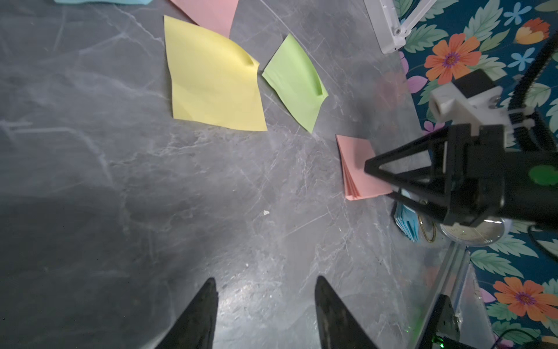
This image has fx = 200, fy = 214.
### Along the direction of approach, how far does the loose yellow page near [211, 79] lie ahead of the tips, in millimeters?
104 mm

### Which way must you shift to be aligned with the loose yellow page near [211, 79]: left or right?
left

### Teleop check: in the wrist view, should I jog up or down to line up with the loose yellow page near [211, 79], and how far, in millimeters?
82 mm up

